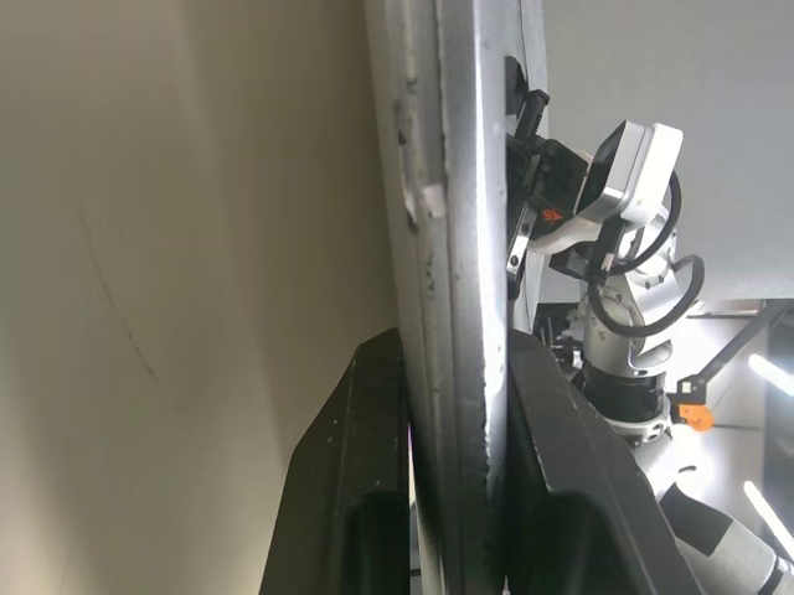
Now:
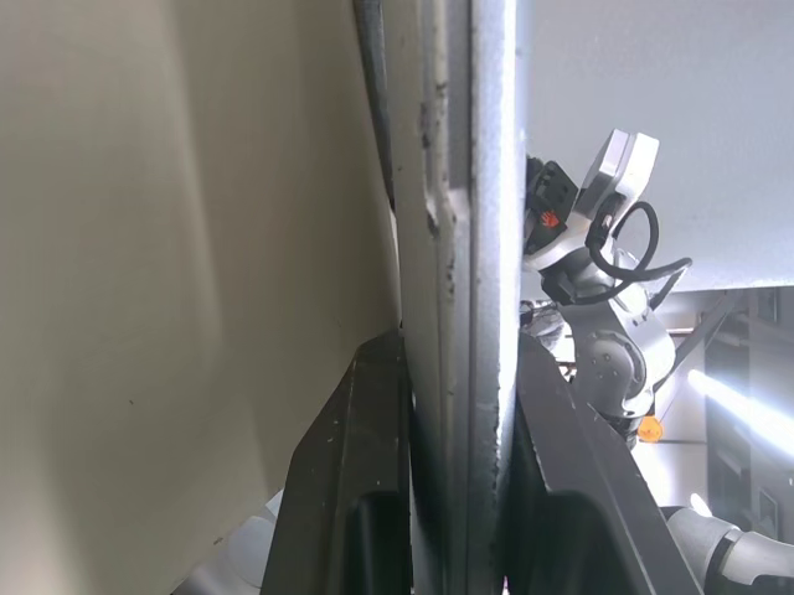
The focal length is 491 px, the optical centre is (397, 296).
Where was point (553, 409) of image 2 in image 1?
on the gripper
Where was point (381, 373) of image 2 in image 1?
on the gripper
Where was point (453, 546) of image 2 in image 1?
on the gripper
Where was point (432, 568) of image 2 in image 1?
on the gripper
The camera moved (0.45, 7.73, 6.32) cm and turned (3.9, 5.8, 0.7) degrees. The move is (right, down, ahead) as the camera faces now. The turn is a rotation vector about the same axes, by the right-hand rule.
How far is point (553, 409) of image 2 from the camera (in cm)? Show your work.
Match in image 1: it moves with the camera, so can't triangulate
Depth: about 6.6 cm
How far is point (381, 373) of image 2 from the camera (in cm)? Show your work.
Match in image 1: it moves with the camera, so can't triangulate
Depth: about 7.4 cm
